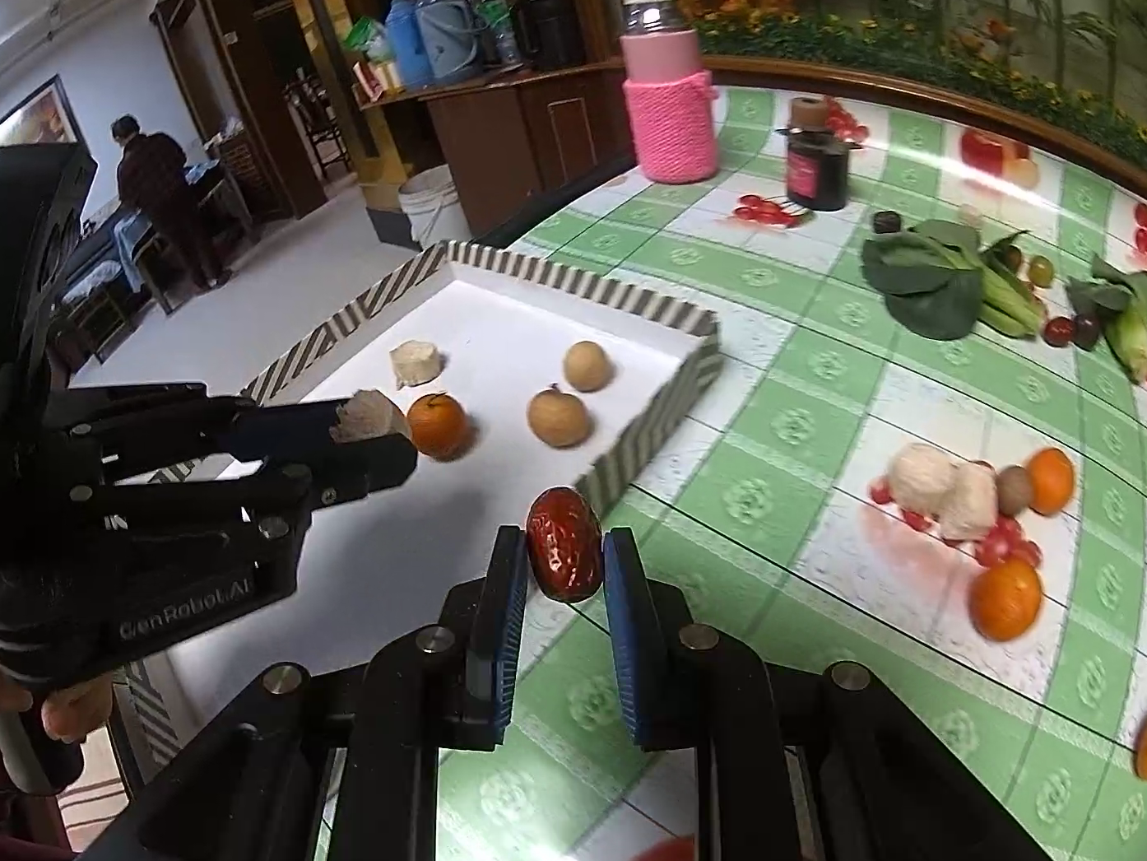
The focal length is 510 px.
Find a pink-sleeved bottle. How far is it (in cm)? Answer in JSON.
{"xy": [666, 101], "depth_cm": 36.5}
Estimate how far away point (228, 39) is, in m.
2.078
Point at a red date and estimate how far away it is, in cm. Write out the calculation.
Pixel: (564, 543)
Opposite edges: (552, 488), (579, 601)
Size in the image = √((579 - 552)² + (601 - 488)²) = 116 px
Real size ≈ 2.9 cm
Depth = focal length · real size / size in the image = 510 · 2.9 / 116 = 12.8 cm
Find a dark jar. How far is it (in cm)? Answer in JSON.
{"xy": [818, 170], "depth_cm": 33.2}
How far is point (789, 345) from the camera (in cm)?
25.9
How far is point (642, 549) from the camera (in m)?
0.199
